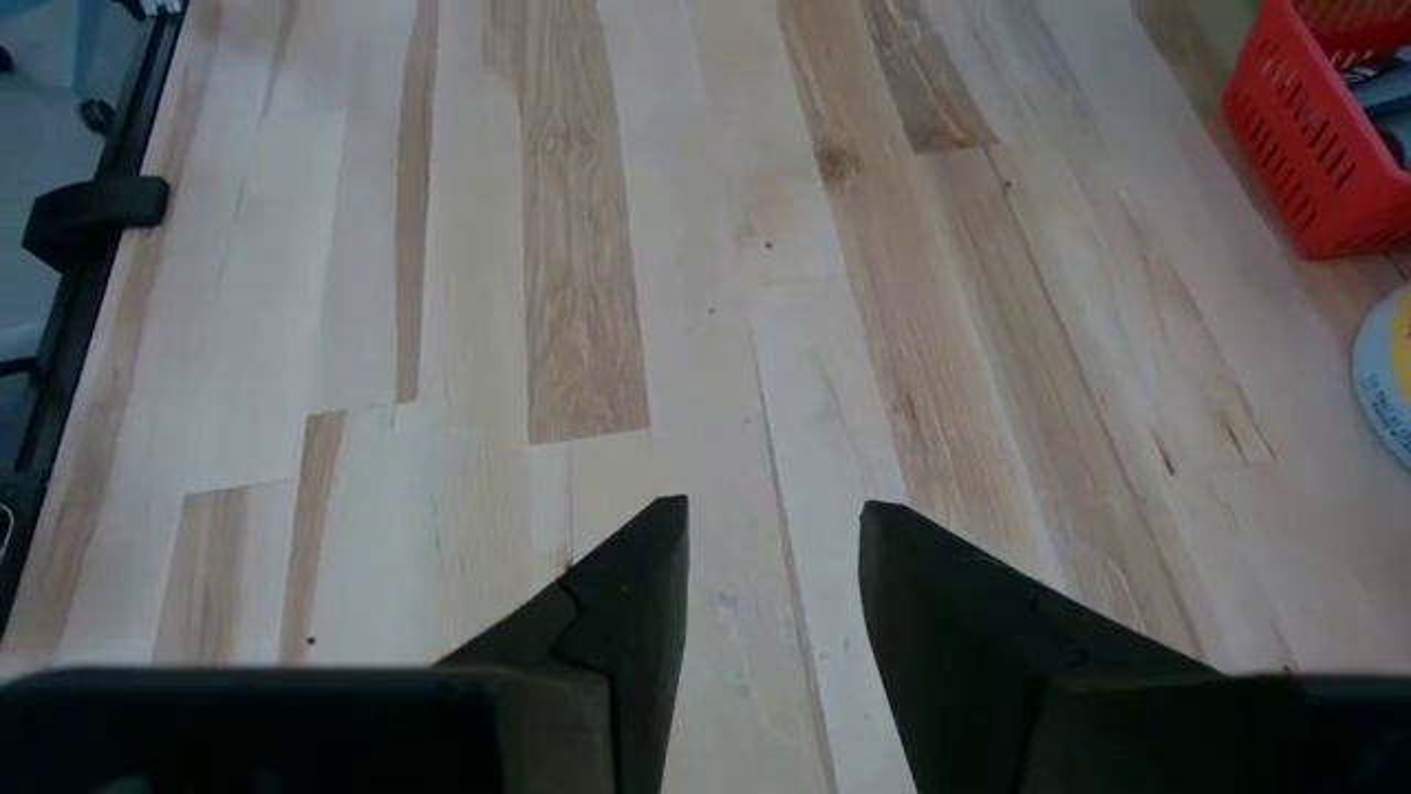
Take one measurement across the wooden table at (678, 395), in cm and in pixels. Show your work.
True size ≈ 49.3 cm
Edge pixels: (78, 395), (1352, 395)
Size in pixels = 1352 - 78 = 1274 px
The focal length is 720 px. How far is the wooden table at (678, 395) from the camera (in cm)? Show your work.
Depth = focal length * true size / size in pixels = 720 * 49.3 / 1274 = 27.9 cm
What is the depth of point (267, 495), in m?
0.264
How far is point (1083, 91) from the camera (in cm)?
33.5
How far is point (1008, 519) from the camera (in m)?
0.246
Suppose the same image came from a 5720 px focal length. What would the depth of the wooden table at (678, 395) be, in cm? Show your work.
Depth = focal length * true size / size in pixels = 5720 * 49.3 / 1274 = 221.3 cm
